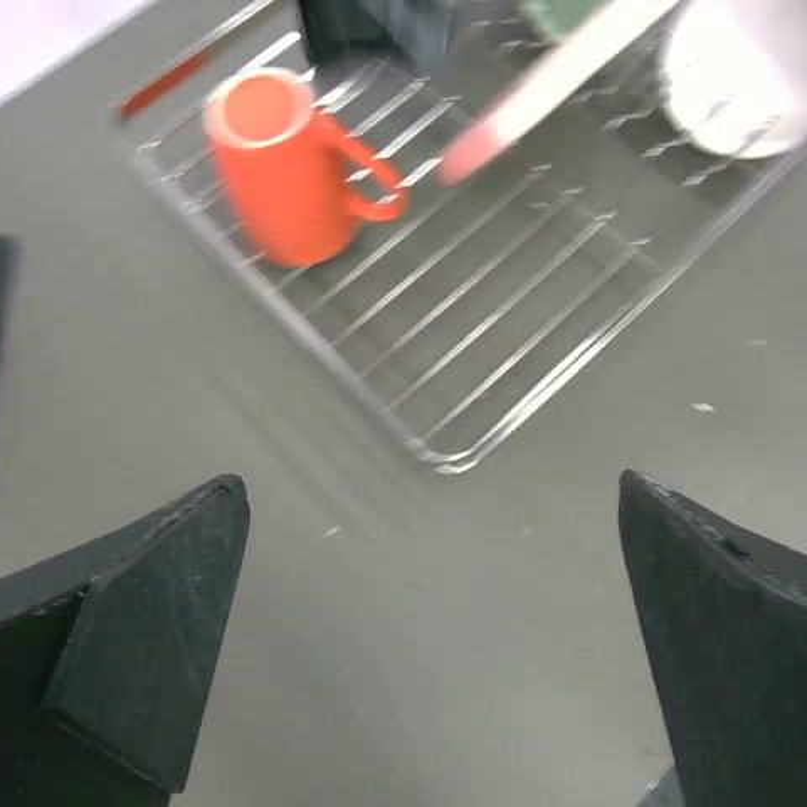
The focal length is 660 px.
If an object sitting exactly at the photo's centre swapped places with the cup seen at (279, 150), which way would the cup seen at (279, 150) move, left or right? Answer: right
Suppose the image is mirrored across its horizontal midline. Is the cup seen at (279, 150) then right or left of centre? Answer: left
